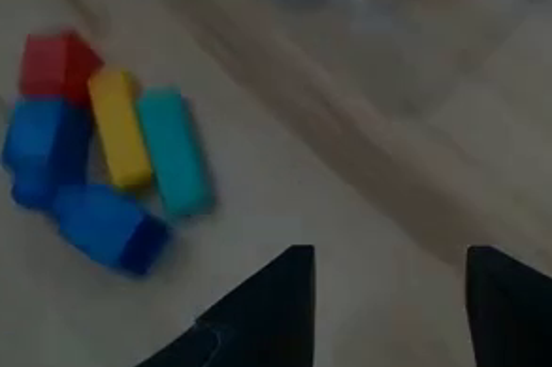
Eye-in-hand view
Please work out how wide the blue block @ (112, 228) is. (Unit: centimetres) 3.4
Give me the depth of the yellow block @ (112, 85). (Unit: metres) 0.350
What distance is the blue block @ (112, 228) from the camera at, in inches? 11.7
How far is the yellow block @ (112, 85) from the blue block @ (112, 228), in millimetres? 95
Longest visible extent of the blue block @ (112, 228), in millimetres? 62
